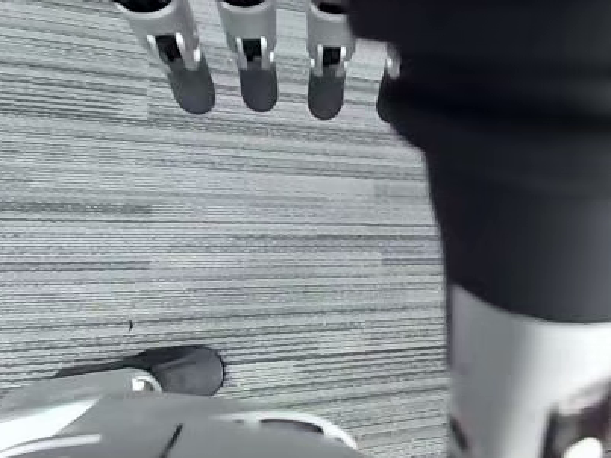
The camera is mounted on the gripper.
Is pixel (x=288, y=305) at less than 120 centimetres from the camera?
Yep.
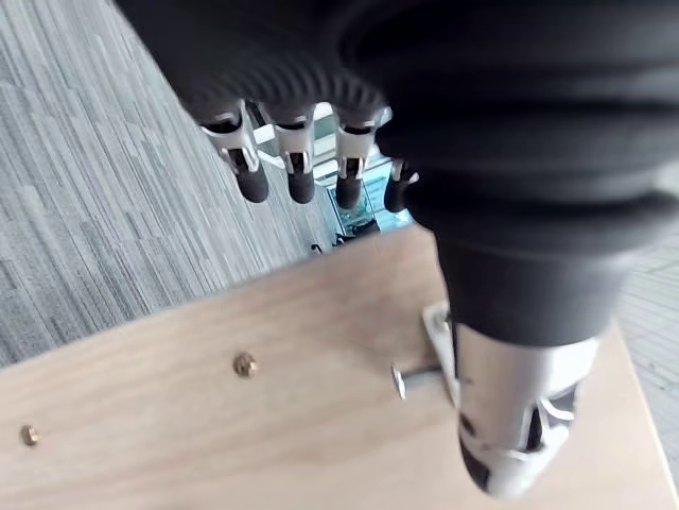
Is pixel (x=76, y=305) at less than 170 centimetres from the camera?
Yep.
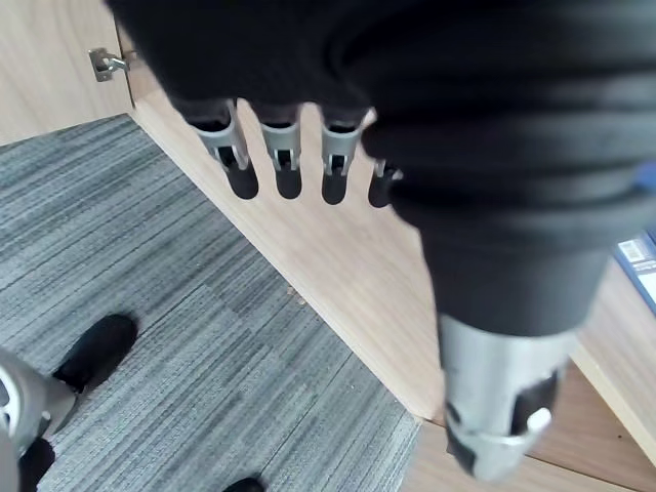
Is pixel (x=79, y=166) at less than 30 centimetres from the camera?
Nope.
